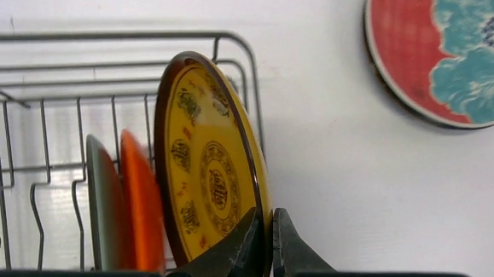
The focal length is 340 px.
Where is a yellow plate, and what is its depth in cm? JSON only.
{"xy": [209, 158], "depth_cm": 19.4}
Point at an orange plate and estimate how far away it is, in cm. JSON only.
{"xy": [139, 180], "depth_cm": 20.6}
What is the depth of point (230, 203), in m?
0.181
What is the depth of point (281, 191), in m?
0.351
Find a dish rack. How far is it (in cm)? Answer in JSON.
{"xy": [71, 86], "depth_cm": 32.2}
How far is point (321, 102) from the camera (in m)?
0.363
